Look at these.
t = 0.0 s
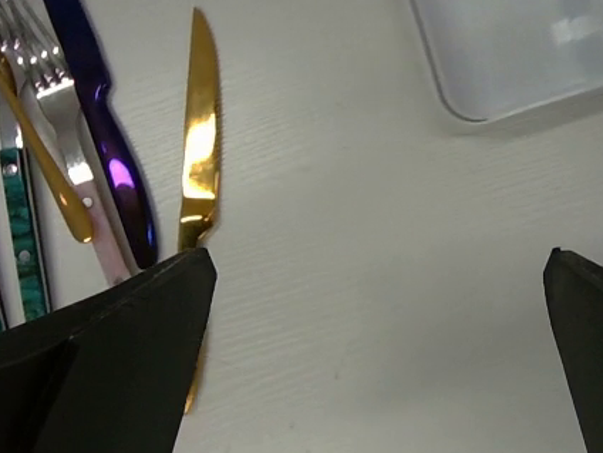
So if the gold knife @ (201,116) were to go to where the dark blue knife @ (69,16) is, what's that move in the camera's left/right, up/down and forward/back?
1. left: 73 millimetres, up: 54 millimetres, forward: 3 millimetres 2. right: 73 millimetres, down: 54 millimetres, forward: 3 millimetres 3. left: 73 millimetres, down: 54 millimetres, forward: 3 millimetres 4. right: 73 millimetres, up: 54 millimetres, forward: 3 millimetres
1
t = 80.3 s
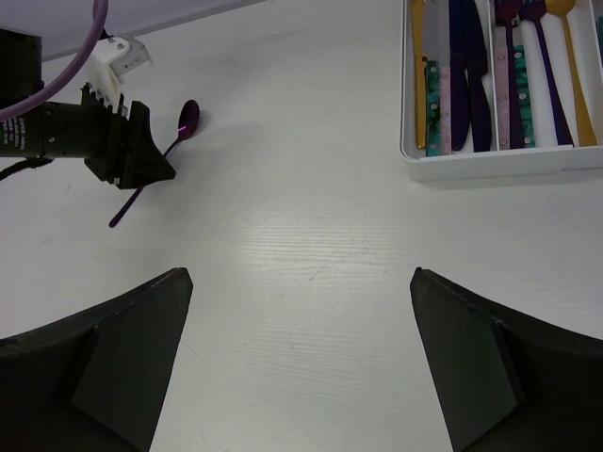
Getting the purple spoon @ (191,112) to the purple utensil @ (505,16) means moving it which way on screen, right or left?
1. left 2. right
2
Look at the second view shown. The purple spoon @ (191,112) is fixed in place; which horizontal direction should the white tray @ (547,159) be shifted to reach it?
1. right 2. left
2
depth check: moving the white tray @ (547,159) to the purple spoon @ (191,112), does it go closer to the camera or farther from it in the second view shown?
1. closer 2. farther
2
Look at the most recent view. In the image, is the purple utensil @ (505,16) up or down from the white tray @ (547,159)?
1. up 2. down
1
